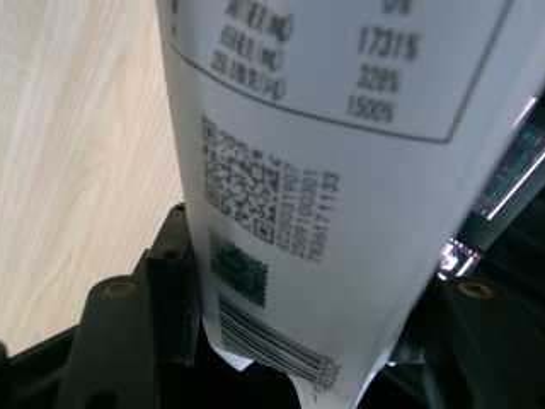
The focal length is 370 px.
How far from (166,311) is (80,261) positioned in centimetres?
24.6

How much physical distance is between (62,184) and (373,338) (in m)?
0.217

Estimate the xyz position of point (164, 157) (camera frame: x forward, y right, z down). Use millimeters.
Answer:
(305, -91, -39)

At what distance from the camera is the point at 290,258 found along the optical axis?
0.066 m

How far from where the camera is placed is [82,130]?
214 millimetres

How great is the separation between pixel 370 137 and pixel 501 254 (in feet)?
5.843

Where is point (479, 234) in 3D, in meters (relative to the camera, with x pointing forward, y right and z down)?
(1.237, 0.658, 0.095)

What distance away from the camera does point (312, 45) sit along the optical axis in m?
0.044

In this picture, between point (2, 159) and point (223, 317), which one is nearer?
point (223, 317)

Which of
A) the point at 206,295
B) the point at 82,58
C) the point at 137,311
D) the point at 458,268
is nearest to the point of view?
the point at 137,311

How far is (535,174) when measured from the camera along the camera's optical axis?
1108mm

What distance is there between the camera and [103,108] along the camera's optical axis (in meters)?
0.219

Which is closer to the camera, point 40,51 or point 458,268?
point 40,51

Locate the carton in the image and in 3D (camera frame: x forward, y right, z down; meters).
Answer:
(324, 171), at (0.054, 0.007, -0.005)

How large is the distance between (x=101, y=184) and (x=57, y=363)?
0.212m

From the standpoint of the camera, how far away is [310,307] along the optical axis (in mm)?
73

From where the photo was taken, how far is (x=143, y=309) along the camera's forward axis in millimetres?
63

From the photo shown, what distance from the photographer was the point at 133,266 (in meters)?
0.366
